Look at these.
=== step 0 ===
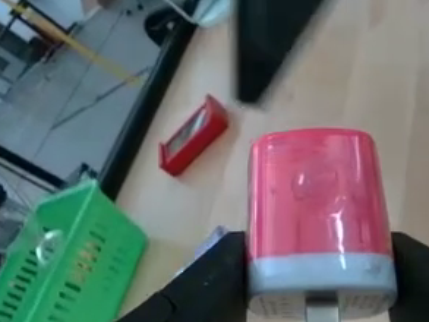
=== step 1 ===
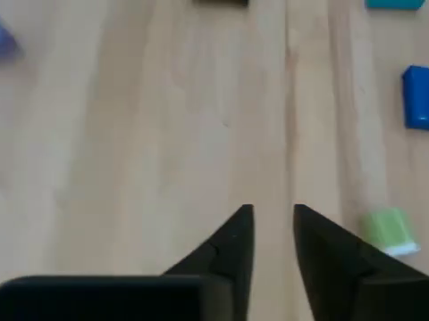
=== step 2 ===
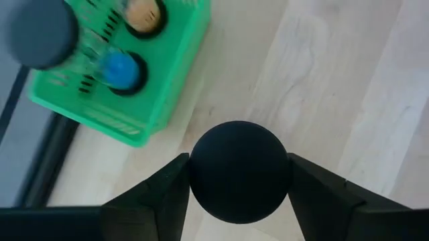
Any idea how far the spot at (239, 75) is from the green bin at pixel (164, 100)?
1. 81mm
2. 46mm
1. 81mm
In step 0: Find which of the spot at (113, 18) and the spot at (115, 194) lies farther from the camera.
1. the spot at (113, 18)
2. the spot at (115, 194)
1. the spot at (113, 18)
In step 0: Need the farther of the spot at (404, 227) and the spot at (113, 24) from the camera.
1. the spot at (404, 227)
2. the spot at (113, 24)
2. the spot at (113, 24)
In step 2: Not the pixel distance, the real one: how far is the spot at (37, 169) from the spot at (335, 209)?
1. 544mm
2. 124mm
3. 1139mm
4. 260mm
4. 260mm
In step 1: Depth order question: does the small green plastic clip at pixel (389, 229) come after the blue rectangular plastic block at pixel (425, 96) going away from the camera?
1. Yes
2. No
2. No
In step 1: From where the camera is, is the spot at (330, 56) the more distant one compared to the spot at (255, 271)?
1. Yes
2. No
1. Yes
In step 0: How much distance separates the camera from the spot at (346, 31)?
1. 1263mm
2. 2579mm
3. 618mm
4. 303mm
4. 303mm
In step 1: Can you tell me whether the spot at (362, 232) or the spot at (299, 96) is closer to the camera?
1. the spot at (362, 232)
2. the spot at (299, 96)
1. the spot at (362, 232)
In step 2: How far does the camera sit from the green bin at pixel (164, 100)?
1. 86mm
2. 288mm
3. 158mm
3. 158mm
